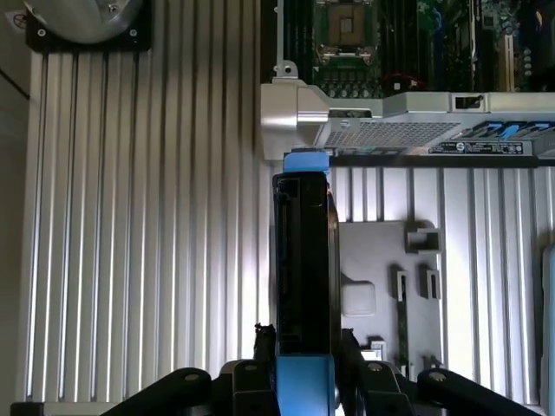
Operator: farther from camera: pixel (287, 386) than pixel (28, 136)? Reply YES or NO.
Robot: NO
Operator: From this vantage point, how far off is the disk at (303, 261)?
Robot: The disk at (303, 261) is at a depth of 12.1 centimeters.
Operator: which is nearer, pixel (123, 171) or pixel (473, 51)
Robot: From the camera's viewpoint, the closer of pixel (123, 171) and pixel (473, 51) is pixel (473, 51).
